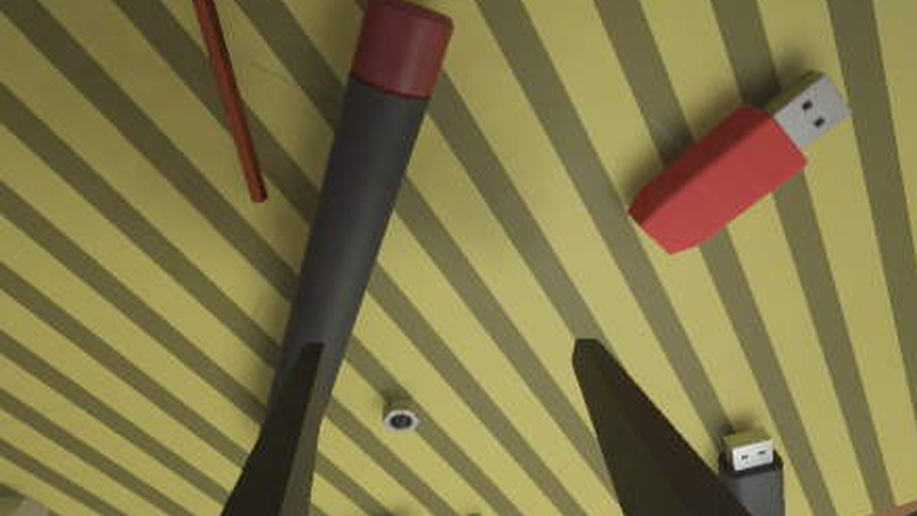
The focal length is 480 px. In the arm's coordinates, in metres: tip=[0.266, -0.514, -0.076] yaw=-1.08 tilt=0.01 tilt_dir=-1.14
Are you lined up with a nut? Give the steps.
Nut: pixel (400, 420)
Where the gripper would land: (440, 286)
Error right in the image ≈ -0.011 m
Error up in the image ≈ -0.048 m
Image right, in the arm's axes = (cos(yaw), sin(yaw)) = (cos(-1.08), sin(-1.08)) = (0.471, -0.882)
Image up, in the arm's axes = (-sin(yaw), cos(yaw)) = (0.882, 0.471)
Move = error right × image right + error up × image up = -0.011 × (0.471, -0.882) + (-0.048) × (0.882, 0.471) = (-0.048, -0.013) m
Goal = tip + move = (0.266, -0.514) + (-0.048, -0.013) = (0.218, -0.527) m
Distance to move = √((-0.048)² + (-0.013)²) = 0.050 m
Lined up (within 0.02 m)? 0.050 ≥ 0.02, so no
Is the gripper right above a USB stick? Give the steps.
USB stick: pixel (755, 475)
Where the gripper would land: (440, 286)
Error right in the image ≈ 0.100 m
Error up in the image ≈ -0.069 m
Image right, in the arm's axes = (cos(yaw), sin(yaw)) = (cos(-1.08), sin(-1.08)) = (0.471, -0.882)
Image up, in the arm's axes = (-sin(yaw), cos(yaw)) = (0.882, 0.471)
Move = error right × image right + error up × image up = 0.100 × (0.471, -0.882) + (-0.069) × (0.882, 0.471) = (-0.014, -0.121) m
Goal = tip + move = (0.266, -0.514) + (-0.014, -0.121) = (0.252, -0.635) m
Distance to move = √((-0.014)² + (-0.121)²) = 0.122 m
Lined up (within 0.02 m)? 0.122 ≥ 0.02, so no
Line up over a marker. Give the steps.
Marker: pixel (362, 176)
Where the gripper would land: (440, 286)
Error right in the image ≈ -0.018 m
Error up in the image ≈ 0.039 m
Image right, in the arm's axes = (cos(yaw), sin(yaw)) = (cos(-1.08), sin(-1.08)) = (0.471, -0.882)
Image up, in the arm's axes = (-sin(yaw), cos(yaw)) = (0.882, 0.471)
Move = error right × image right + error up × image up = -0.018 × (0.471, -0.882) + 0.039 × (0.882, 0.471) = (0.026, 0.034) m
Goal = tip + move = (0.266, -0.514) + (0.026, 0.034) = (0.292, -0.480) m
Distance to move = √(0.026² + 0.034²) = 0.043 m
Lined up before moving (within 0.02 m)? 0.043 ≥ 0.02, so no
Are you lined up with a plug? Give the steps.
Plug: pixel (736, 163)
Where the gripper would land: (440, 286)
Error right in the image ≈ 0.061 m
Error up in the image ≈ 0.037 m
Image right, in the arm's axes = (cos(yaw), sin(yaw)) = (cos(-1.08), sin(-1.08)) = (0.471, -0.882)
Image up, in the arm's axes = (-sin(yaw), cos(yaw)) = (0.882, 0.471)
Move = error right × image right + error up × image up = 0.061 × (0.471, -0.882) + 0.037 × (0.882, 0.471) = (0.061, -0.036) m
Goal = tip + move = (0.266, -0.514) + (0.061, -0.036) = (0.327, -0.550) m
Distance to move = √(0.061² + (-0.036)²) = 0.071 m
Lined up (within 0.02 m)? 0.071 ≥ 0.02, so no
